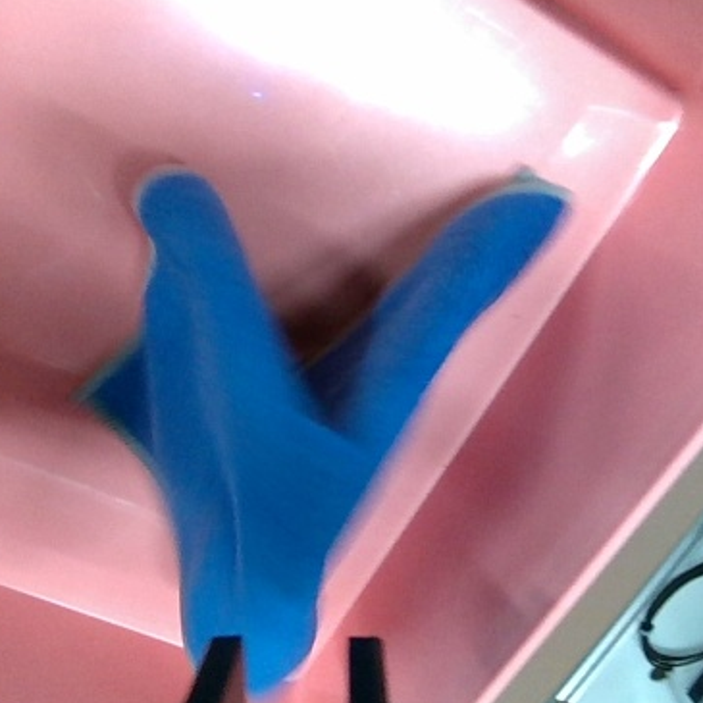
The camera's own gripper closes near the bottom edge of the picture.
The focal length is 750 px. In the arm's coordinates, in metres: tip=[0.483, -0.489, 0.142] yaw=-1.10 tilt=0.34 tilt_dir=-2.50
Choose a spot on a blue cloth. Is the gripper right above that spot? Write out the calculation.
Blue cloth: pixel (266, 449)
Spot straight below the gripper: (292, 515)
Gap right in the image ~ -0.007 m
Gap up in the image ~ 0.022 m
Image right, in the arm's axes = (cos(yaw), sin(yaw)) = (cos(-1.10), sin(-1.10)) = (0.454, -0.891)
Image up, in the arm's axes = (-sin(yaw), cos(yaw)) = (0.891, 0.454)
Move = gap right * image right + gap up * image up = -0.007 * (0.454, -0.891) + 0.022 * (0.891, 0.454) = (0.016, 0.016) m
New position = tip + move = (0.483, -0.489) + (0.016, 0.016) = (0.499, -0.473) m
Distance to move = sqrt(0.016**2 + 0.016**2) = 0.023 m
Lined up (within 0.02 m)? 0.023 >= 0.02, so no
